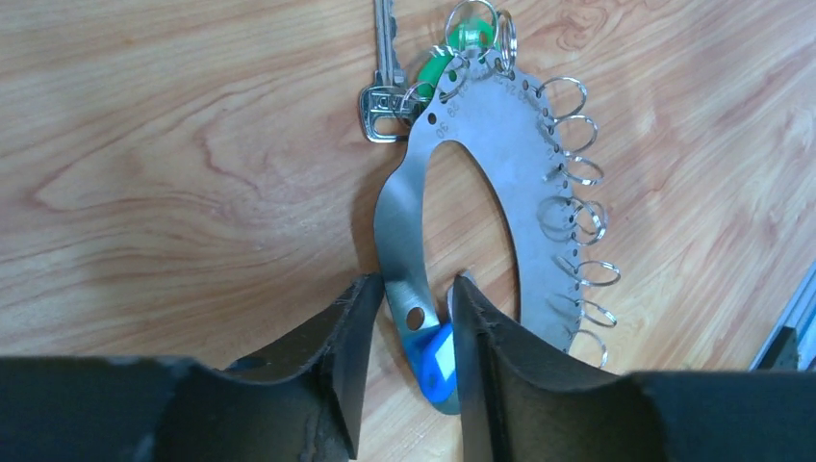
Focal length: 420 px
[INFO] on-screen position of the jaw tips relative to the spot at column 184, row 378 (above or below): Above
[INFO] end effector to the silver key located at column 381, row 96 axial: 5 cm
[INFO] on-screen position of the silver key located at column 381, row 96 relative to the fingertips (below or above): Above
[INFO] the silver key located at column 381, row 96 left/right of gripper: Left
